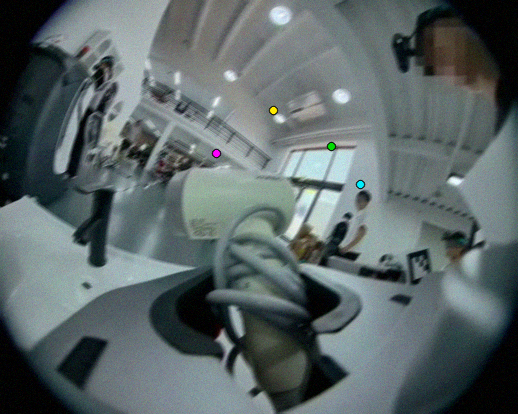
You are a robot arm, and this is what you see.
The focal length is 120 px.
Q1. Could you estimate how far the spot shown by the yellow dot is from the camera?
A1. 5.36 m

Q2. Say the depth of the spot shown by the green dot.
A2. 4.37 m

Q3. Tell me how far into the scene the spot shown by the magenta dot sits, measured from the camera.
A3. 6.08 m

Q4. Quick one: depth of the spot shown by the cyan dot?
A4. 2.94 m

